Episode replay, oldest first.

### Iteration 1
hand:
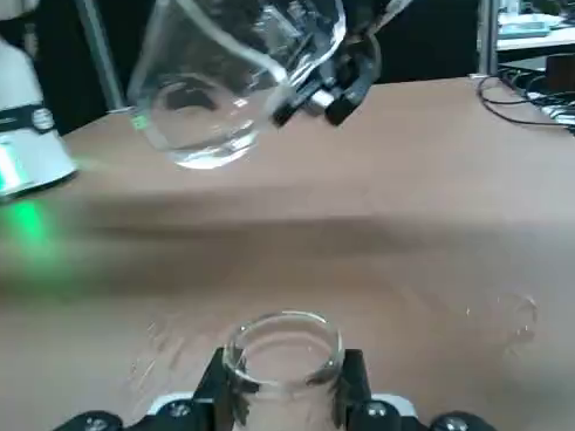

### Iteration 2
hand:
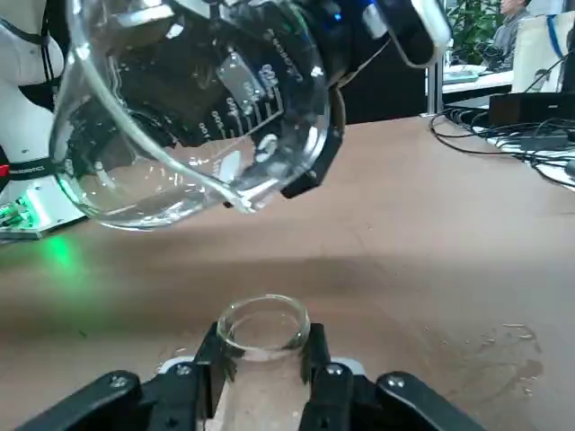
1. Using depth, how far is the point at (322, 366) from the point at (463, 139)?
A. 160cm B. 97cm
B
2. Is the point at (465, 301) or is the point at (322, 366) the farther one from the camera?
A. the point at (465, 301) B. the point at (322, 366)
A
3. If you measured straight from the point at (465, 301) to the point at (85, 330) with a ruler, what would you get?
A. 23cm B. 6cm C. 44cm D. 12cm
C
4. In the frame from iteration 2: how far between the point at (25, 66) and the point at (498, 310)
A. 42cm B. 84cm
B
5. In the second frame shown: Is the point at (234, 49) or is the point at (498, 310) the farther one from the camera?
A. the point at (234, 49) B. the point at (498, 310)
B
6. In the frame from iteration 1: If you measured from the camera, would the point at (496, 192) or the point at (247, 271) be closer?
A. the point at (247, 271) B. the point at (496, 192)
A
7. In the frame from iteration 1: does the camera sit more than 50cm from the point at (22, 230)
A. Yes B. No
A
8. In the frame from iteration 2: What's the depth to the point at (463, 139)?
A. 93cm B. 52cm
A
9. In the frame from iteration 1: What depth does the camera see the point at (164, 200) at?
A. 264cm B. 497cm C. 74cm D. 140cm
C
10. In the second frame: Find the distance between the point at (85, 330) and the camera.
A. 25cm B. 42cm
B
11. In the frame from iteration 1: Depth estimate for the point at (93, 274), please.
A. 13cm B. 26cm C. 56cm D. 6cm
C
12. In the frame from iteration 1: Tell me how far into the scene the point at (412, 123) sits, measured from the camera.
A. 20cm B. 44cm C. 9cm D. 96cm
D
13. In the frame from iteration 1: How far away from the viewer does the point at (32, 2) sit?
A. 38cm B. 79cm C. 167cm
B
